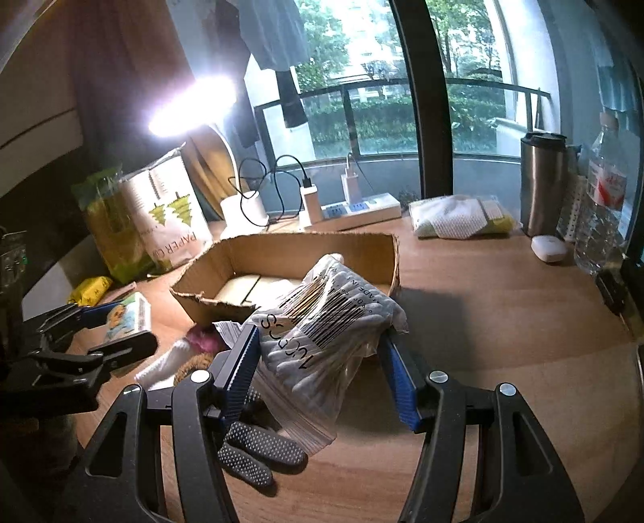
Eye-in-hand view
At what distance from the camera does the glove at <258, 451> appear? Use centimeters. 15.3 centimeters
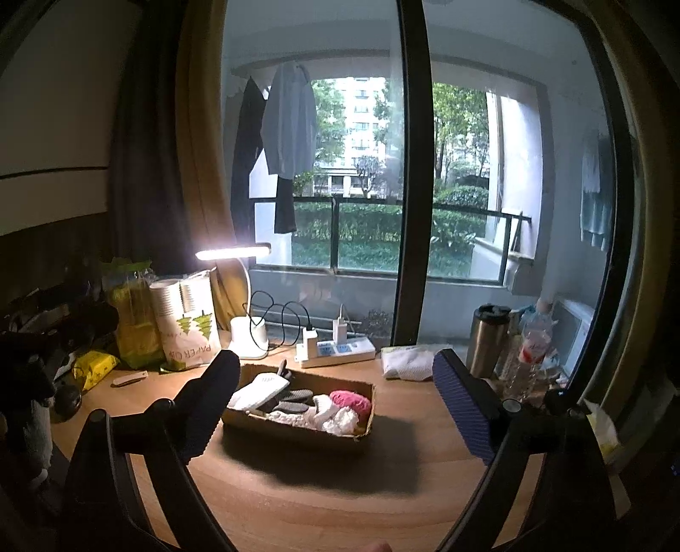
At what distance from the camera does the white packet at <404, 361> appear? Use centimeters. 55.7 centimeters
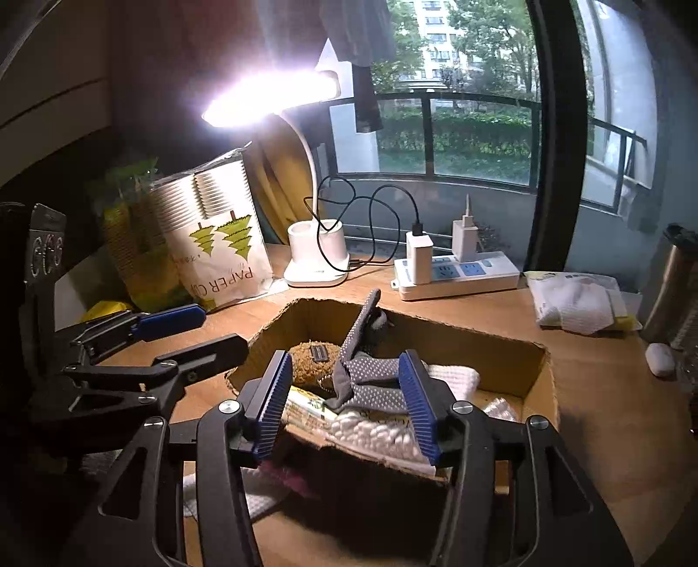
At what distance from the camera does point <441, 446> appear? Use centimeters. 6.6 centimeters
